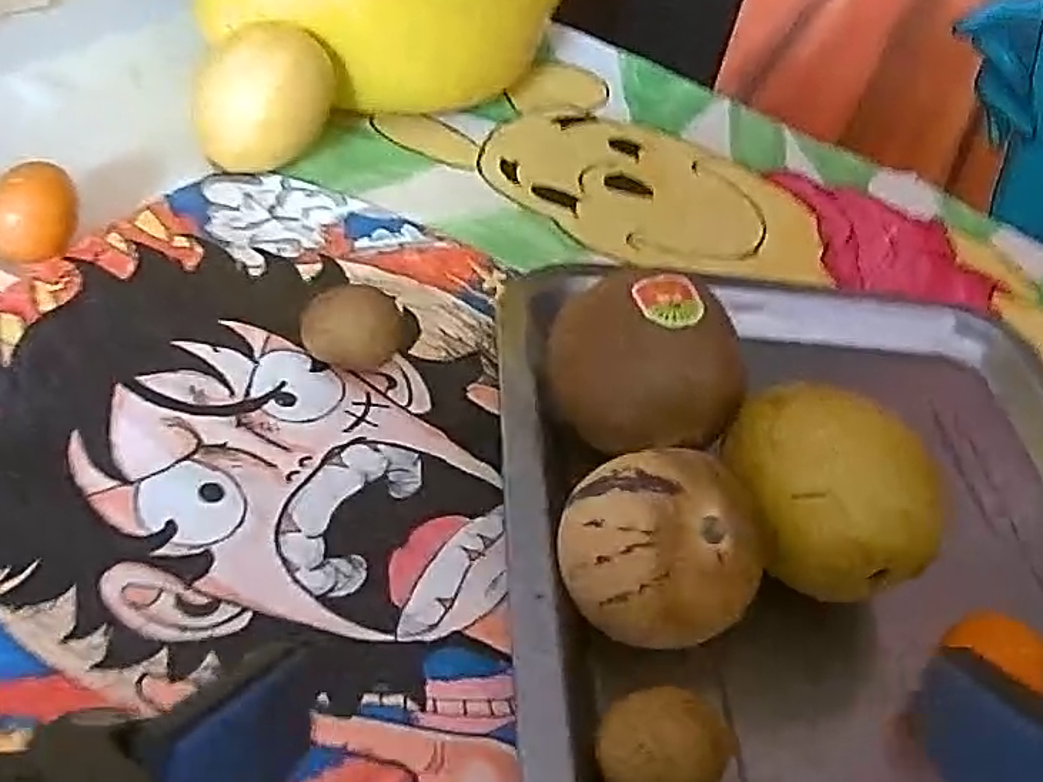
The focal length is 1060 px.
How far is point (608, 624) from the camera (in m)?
0.239
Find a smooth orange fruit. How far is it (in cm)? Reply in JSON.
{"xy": [32, 200], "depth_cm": 29.6}
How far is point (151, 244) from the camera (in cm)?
33.4
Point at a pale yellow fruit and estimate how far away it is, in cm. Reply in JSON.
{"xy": [268, 84], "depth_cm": 37.1}
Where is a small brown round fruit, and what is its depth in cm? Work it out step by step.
Location: (665, 748)
Opposite edges: (604, 719), (719, 777)
Apparent span = √((719 − 604)² + (777 − 719)²) = 129 px
Actual span ≈ 2.7 cm
Distance from the camera = focal length × actual span / apparent span = 1060 × 2.7 / 129 = 22.2 cm
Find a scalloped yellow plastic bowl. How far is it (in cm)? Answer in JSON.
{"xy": [435, 27], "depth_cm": 41.4}
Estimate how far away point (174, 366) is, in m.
0.290
